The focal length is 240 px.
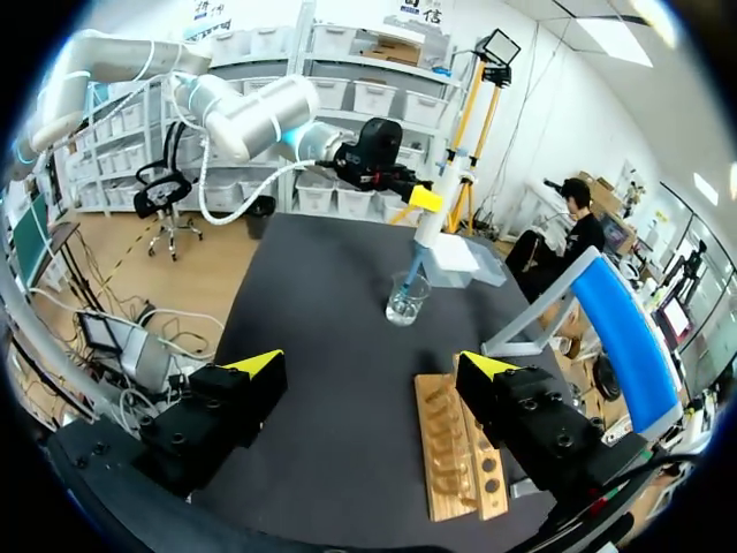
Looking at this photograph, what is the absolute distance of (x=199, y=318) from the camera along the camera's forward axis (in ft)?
3.666

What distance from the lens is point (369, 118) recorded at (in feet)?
4.706

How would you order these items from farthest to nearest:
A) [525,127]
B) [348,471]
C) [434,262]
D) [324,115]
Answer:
[525,127] > [324,115] > [434,262] > [348,471]

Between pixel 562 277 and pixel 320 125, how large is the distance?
19.04 inches

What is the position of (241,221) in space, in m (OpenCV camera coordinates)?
(-1.145, -0.409, 1.864)

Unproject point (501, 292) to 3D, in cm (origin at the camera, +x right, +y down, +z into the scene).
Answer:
(33.1, 6.0, 56.6)

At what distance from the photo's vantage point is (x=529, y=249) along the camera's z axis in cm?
148.0

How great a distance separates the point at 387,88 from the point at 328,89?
0.387 m

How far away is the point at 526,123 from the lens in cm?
182.2

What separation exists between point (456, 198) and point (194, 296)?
7.817ft

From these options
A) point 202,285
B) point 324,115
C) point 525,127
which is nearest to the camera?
point 202,285

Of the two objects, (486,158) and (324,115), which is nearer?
(324,115)

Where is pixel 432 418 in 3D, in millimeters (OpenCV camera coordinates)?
(83, 211, 289)

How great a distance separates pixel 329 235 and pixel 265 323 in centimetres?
29.8

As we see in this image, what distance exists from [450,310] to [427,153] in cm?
193.5

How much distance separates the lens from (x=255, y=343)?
1.157 ft

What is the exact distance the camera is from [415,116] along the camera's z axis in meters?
1.453

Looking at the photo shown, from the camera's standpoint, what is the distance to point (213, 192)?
5.282ft

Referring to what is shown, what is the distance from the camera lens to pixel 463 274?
521 millimetres

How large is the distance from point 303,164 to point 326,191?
5.001ft

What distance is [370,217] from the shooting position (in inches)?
79.08

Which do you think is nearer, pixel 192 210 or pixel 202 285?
pixel 202 285

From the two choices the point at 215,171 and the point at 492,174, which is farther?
the point at 492,174
